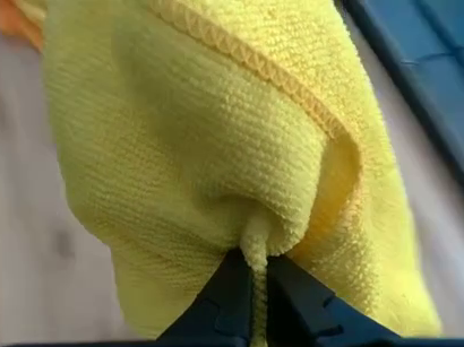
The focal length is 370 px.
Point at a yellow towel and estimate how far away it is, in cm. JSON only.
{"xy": [209, 146], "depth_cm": 8.4}
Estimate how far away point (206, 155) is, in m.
0.086
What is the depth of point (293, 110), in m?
0.085
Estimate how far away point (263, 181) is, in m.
0.085
